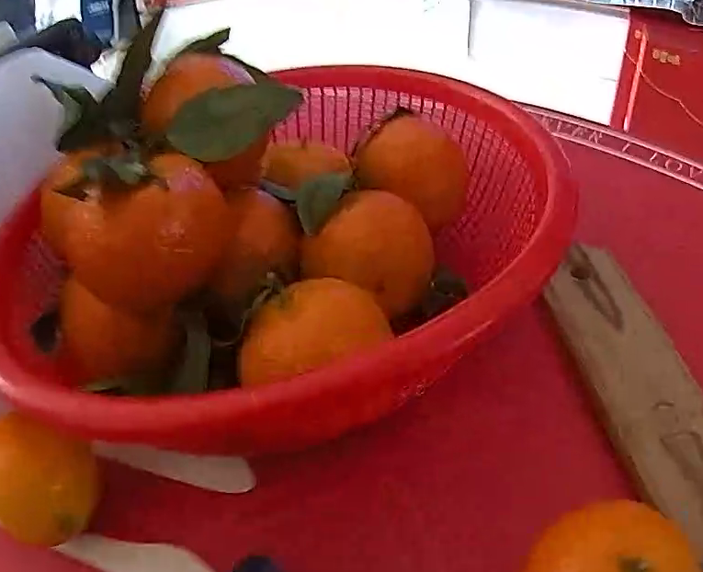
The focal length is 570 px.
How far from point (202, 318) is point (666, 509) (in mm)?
130

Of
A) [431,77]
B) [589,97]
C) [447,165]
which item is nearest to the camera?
[447,165]

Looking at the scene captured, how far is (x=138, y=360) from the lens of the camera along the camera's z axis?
14.8cm

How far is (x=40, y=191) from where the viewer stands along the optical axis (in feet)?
0.551

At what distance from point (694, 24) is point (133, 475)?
1394mm

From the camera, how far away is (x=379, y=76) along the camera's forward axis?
0.214 m

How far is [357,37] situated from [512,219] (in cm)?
149.4

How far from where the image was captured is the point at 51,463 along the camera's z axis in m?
0.120

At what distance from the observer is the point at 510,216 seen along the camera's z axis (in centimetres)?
16.1

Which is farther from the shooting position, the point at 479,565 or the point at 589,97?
the point at 589,97

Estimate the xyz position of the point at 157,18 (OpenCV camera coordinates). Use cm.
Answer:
(-5.6, -7.3, 13.6)

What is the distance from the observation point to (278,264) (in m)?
0.153

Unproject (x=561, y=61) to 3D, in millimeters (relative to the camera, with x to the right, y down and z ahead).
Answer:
(478, -580, 1267)

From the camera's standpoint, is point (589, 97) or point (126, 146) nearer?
point (126, 146)

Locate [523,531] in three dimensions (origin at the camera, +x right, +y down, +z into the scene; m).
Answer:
(0.039, 0.057, 0.118)

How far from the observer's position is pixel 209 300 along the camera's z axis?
0.149 m

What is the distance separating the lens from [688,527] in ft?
0.341

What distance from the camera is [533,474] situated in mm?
130

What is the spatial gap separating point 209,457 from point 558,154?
0.127 m

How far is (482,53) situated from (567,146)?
124.2 centimetres

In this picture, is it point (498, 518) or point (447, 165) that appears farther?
point (447, 165)

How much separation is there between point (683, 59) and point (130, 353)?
1.174 meters

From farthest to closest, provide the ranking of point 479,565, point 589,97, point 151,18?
point 589,97, point 151,18, point 479,565
